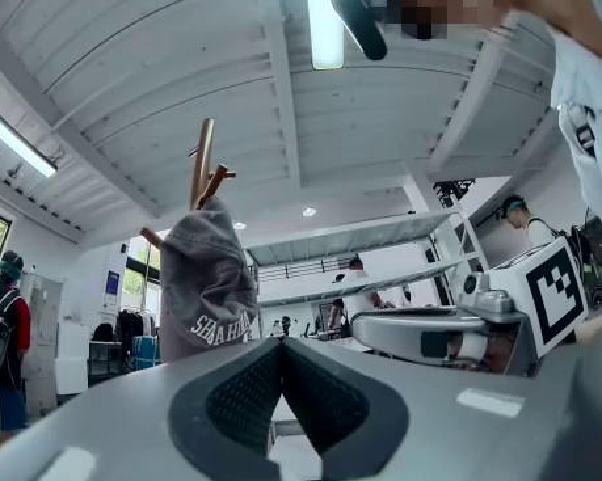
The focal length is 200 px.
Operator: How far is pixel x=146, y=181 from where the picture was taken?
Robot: Approximately 186.1 centimeters
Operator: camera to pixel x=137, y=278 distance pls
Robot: Approximately 391.7 centimeters
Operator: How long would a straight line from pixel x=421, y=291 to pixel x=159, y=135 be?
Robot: Approximately 518.0 centimeters
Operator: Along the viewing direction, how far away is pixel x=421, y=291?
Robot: Approximately 400.2 centimeters
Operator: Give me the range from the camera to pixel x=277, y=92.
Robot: Approximately 128.6 centimeters
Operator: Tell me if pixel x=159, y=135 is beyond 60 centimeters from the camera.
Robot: Yes
